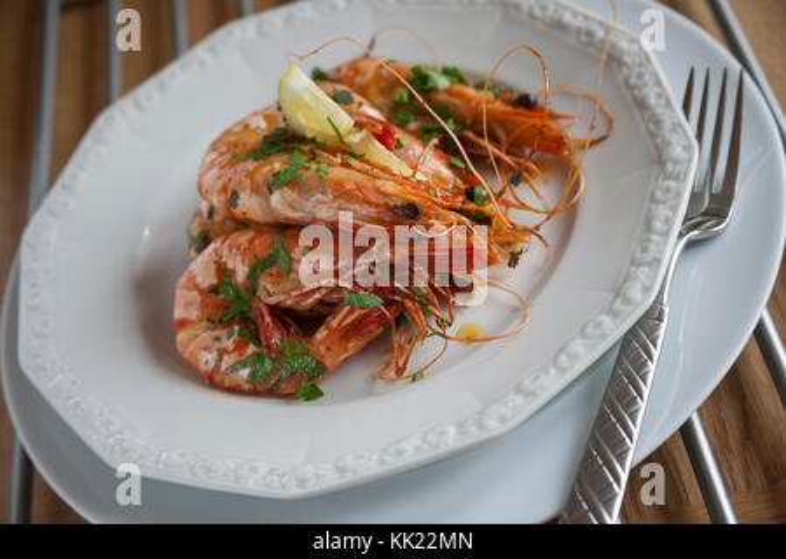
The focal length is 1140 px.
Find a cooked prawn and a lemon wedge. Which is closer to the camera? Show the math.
Cooked prawn: at (467, 107), depth ~ 46.7 cm
Lemon wedge: at (330, 121), depth ~ 42.1 cm
Depths: 42.1 < 46.7
Closer to the camera: lemon wedge
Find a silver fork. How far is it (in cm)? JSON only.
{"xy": [650, 327], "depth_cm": 37.6}
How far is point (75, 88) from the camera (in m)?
0.592
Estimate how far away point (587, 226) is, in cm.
41.5
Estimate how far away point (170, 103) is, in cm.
51.6
